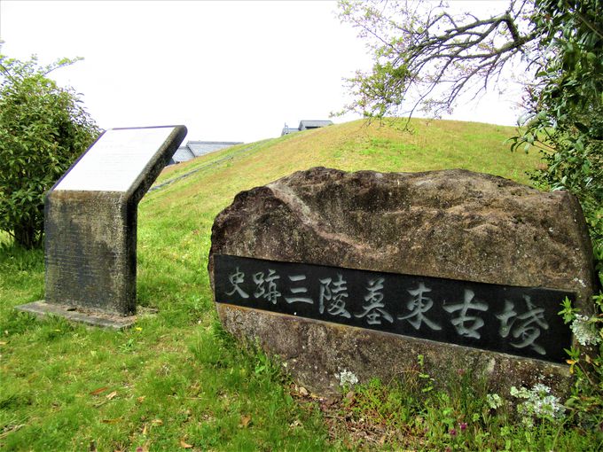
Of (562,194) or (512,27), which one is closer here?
(562,194)

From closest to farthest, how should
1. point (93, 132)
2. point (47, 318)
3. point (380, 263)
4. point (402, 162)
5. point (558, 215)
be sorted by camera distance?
1. point (558, 215)
2. point (380, 263)
3. point (47, 318)
4. point (93, 132)
5. point (402, 162)

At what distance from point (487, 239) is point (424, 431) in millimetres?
1600

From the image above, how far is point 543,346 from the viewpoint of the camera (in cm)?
302

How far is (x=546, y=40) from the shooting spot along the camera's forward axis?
9.47 ft

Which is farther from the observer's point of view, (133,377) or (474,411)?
(133,377)

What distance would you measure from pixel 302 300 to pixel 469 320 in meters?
1.51

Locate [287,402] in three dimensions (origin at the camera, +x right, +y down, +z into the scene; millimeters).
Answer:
(-124, 1596, 3627)

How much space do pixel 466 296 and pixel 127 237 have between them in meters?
4.12

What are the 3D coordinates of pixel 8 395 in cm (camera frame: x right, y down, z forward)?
(-275, 160, 378)

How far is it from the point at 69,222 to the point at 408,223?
182 inches

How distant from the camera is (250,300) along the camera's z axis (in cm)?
424

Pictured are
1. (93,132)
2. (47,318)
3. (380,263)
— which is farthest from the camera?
(93,132)

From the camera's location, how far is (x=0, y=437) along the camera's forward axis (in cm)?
333

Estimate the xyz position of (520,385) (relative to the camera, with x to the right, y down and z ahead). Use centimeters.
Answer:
(167, 122, 306)

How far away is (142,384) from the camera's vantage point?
4008 mm

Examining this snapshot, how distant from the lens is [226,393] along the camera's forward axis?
12.6 feet

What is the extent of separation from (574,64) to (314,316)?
279 centimetres

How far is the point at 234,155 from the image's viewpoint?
31.5 m

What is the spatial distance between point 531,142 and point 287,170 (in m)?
15.8

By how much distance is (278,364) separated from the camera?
13.2ft

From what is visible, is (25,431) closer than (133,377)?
Yes

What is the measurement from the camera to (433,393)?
3.35 metres
